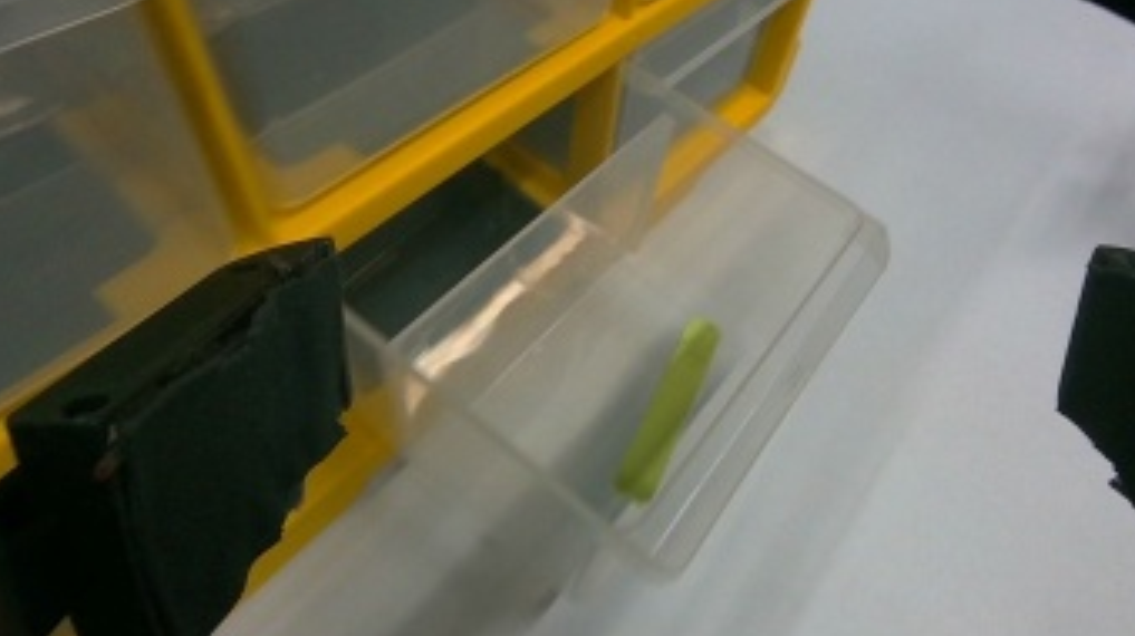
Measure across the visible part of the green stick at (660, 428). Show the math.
Physical size ~ 6.8 cm
Edges: (629, 499), (709, 318)
Size in the image = sqrt((709 - 629)**2 + (499 - 318)**2) = 198 px
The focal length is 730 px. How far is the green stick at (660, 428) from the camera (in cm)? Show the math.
Distance from the camera = focal length * physical size / size in the image = 730 * 6.8 / 198 = 25.1 cm
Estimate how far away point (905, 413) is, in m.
0.284
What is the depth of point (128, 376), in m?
0.061
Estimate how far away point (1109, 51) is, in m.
0.471
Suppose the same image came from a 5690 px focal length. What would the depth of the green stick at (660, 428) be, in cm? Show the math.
Distance from the camera = focal length * physical size / size in the image = 5690 * 6.8 / 198 = 195.4 cm
